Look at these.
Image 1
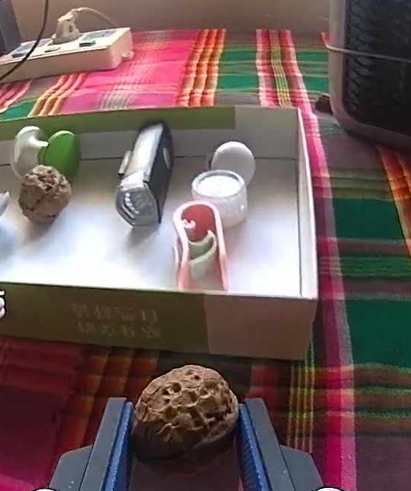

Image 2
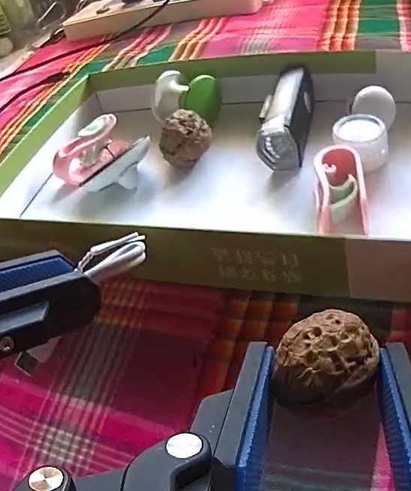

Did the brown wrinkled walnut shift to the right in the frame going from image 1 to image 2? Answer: yes
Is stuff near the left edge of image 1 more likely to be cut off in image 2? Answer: no
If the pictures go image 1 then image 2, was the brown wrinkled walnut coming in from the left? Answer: yes
